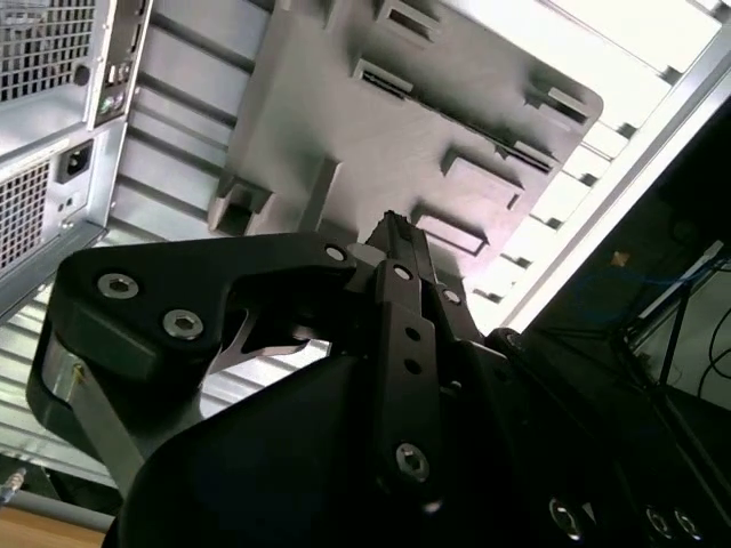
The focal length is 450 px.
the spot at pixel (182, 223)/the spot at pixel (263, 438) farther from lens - The spot at pixel (182, 223).
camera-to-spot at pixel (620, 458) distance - 0.094 m.
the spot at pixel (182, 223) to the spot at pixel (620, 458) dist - 0.339 m.
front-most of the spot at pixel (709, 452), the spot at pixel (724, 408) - The spot at pixel (709, 452).
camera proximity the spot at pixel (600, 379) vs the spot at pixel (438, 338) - The spot at pixel (438, 338).
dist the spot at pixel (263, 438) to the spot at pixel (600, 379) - 1.587 m.
